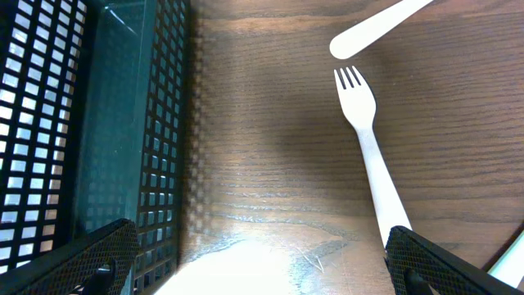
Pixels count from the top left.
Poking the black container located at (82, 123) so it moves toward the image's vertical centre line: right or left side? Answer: Left.
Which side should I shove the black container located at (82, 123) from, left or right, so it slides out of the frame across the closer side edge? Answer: Right.
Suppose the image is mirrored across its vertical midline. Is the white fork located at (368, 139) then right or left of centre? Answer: Left.
